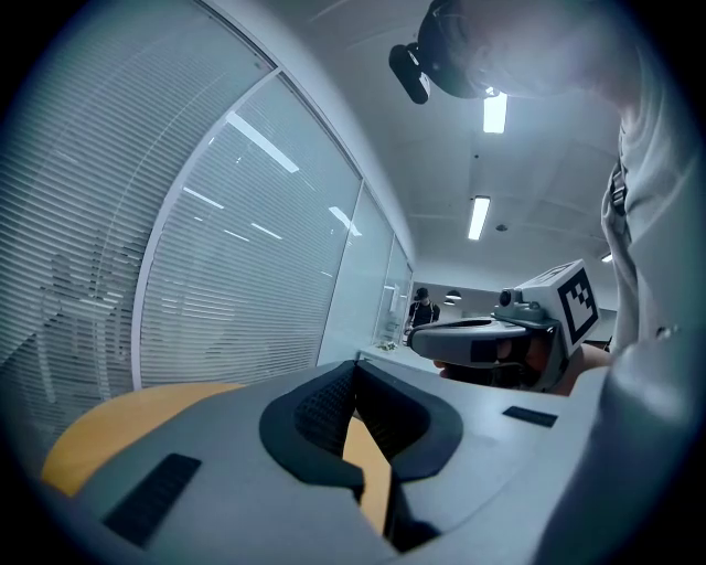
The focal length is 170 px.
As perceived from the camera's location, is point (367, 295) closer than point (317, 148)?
No

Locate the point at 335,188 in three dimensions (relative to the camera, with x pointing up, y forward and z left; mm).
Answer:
(761, 1232, 142)

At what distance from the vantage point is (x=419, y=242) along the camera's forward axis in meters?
4.152

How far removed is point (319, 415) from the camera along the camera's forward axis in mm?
68

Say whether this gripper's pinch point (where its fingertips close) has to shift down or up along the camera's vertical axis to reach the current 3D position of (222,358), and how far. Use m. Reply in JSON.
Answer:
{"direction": "down", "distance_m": 0.303}

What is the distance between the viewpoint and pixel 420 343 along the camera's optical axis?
0.434 feet

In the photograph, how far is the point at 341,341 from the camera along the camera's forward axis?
153.7cm

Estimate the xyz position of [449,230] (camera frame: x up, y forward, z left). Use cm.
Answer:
(129.2, 366.9, -236.0)

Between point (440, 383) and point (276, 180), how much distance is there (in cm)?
105.3

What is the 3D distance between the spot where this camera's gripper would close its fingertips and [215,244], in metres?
0.788

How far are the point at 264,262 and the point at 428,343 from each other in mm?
874

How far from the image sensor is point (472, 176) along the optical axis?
2293 millimetres

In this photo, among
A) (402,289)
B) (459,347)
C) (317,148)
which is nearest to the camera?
(459,347)

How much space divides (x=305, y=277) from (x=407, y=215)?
2.669 m

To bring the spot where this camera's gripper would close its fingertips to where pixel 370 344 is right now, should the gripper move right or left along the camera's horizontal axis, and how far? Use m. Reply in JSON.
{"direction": "right", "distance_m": 0.214}

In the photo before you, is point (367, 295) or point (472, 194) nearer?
point (367, 295)

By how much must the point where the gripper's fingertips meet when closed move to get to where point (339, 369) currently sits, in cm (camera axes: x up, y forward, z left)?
(0.0, -1.5, 1.7)

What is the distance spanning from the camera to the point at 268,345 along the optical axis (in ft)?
2.815

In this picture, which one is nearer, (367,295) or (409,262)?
(367,295)

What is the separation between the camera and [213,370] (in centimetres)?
57.9

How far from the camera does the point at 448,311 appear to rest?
5178mm

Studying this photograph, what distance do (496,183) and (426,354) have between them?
12.332ft

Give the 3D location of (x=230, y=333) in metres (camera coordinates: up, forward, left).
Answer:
(-0.243, 0.663, 0.582)

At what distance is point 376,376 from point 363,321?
1858 mm

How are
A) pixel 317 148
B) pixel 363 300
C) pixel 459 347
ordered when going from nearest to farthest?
pixel 459 347 < pixel 317 148 < pixel 363 300

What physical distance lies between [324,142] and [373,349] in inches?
85.88

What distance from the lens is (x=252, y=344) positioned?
0.765m
